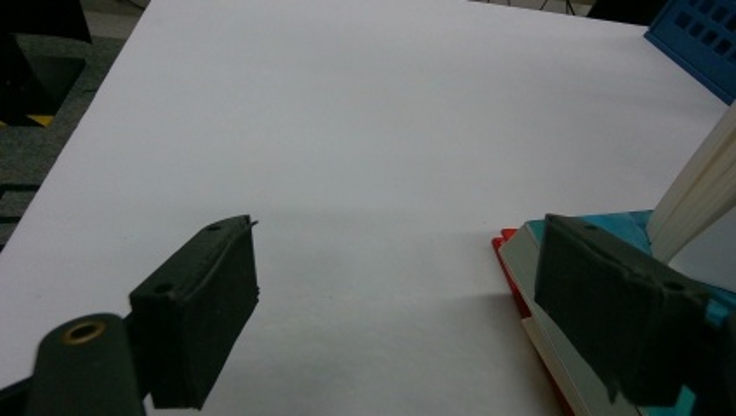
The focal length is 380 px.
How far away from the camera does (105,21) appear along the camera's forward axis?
1.41m

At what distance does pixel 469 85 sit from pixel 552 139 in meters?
0.07

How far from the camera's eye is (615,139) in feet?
0.88

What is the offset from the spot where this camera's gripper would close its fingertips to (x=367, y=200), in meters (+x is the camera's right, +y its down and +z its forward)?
(-0.010, -0.012, 0.073)

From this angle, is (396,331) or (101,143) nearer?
(396,331)

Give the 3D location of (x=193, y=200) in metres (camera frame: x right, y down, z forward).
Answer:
(-0.078, -0.004, 0.169)

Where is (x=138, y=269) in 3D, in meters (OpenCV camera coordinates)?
(-0.088, 0.023, 0.143)

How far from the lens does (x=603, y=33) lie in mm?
409

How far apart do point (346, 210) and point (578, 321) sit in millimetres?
116

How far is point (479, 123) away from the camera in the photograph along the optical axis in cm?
24.8

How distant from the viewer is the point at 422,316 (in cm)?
15.1

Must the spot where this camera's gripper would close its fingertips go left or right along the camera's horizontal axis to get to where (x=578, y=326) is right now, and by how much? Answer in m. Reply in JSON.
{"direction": "right", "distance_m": 0.036}

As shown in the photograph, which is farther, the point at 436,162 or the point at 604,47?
the point at 604,47

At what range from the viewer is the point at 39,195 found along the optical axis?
0.513 feet

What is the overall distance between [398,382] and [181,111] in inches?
6.89

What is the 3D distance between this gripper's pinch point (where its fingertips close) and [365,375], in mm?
56

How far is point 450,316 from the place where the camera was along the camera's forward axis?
0.504 ft

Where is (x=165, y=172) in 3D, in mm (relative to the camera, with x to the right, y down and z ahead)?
(-95, -17, 176)

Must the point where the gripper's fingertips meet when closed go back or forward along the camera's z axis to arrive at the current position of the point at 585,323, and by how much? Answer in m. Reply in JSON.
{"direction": "back", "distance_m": 0.034}

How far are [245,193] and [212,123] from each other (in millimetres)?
54

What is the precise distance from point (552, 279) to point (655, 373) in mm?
27

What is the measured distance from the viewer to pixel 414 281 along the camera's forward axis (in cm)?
16.1

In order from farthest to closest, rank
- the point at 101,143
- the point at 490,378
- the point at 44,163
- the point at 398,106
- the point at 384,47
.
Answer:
the point at 44,163 → the point at 384,47 → the point at 398,106 → the point at 101,143 → the point at 490,378

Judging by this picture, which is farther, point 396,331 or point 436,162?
point 436,162

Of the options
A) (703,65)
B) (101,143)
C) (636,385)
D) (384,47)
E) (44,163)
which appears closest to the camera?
(636,385)

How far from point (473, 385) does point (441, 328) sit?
23mm

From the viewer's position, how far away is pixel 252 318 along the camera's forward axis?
13.9 centimetres
